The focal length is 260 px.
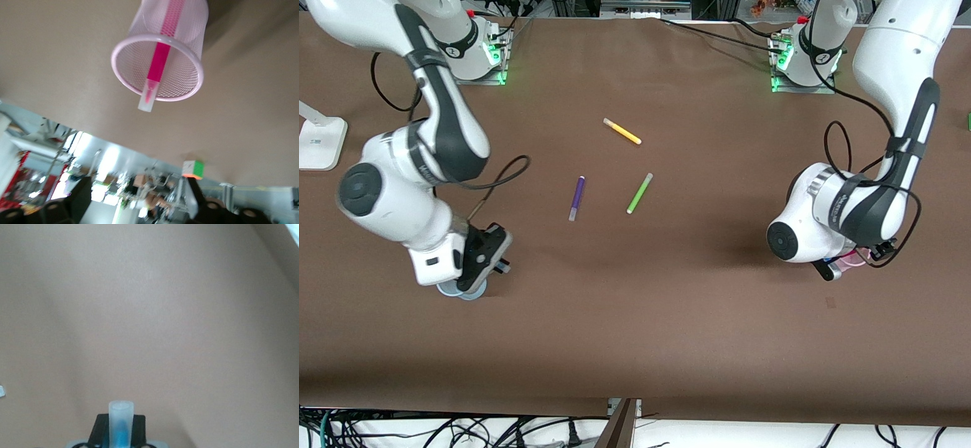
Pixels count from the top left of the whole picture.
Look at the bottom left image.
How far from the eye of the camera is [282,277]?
37.7cm

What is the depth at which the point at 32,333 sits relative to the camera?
1.240 ft

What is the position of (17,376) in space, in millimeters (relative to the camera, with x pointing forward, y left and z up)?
(372, 195, -60)

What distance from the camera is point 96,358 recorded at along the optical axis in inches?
14.65

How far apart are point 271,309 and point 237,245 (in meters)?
0.11

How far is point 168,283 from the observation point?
380 mm

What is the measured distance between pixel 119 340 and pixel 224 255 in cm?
19.8

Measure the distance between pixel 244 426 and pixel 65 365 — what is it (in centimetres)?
26.5

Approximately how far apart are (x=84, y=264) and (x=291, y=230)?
0.31m

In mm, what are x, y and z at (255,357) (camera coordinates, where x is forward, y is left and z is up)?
(367, -149, -30)

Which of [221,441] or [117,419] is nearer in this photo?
[117,419]

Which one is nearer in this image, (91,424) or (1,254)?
(91,424)

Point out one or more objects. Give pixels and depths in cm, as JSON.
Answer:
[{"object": "blue marker", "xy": [121, 417], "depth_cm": 15.4}]

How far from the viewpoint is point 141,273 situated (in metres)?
0.38

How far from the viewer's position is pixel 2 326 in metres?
0.38

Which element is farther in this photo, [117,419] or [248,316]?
[248,316]

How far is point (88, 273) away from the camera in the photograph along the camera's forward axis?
1.263 feet

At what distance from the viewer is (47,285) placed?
0.39 metres
